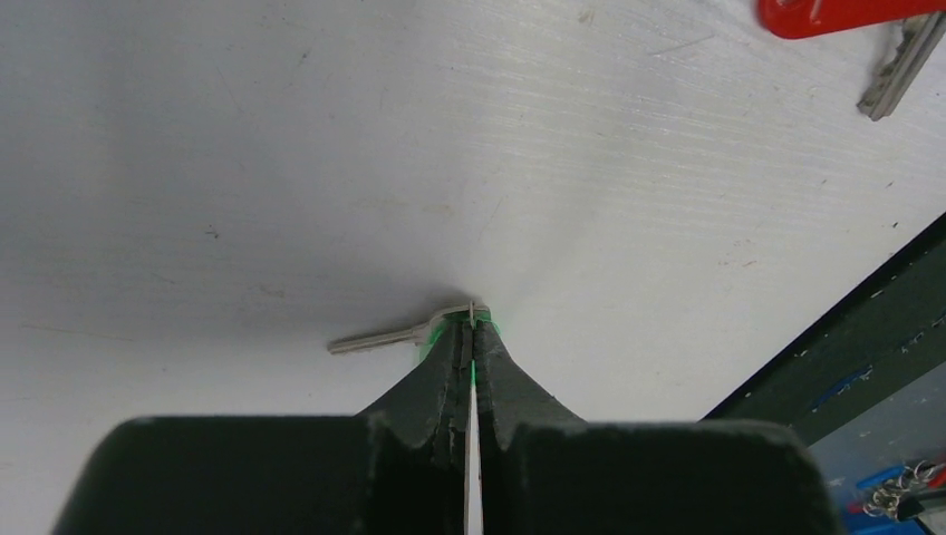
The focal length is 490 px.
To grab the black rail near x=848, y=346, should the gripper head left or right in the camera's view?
right
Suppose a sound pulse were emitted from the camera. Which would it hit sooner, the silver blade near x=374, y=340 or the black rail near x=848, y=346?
the silver blade
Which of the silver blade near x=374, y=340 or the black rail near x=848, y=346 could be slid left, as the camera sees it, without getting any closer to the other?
the silver blade
